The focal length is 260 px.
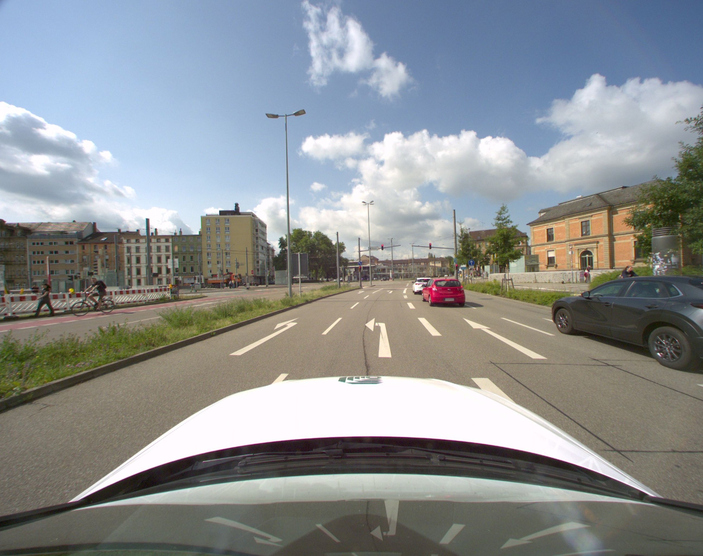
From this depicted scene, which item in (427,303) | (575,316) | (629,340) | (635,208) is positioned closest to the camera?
(629,340)

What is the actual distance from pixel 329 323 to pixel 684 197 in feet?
32.6

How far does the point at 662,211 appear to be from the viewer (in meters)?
7.47

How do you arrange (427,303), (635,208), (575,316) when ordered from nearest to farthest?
(575,316)
(635,208)
(427,303)

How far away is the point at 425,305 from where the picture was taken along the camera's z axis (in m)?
13.7

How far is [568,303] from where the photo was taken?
22.2 ft

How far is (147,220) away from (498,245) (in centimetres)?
2894

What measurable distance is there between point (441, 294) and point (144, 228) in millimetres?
25404

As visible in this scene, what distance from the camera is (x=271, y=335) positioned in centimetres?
699

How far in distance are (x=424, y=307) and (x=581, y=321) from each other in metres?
7.10

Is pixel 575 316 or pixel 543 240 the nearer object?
pixel 575 316

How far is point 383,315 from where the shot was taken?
10372mm

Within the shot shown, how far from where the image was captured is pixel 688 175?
6.56 m

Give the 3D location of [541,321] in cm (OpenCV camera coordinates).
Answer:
(611, 147, 870)

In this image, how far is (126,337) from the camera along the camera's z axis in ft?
18.8

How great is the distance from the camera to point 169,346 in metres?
5.71

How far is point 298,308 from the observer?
42.9ft

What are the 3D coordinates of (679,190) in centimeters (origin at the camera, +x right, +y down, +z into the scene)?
(824, -216, 671)

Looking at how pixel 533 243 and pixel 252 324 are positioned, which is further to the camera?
pixel 533 243

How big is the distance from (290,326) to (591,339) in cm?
781

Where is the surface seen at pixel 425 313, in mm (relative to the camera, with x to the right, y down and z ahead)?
(2860, 1500, 10868)

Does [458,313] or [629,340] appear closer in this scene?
[629,340]

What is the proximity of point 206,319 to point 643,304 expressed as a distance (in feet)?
34.0
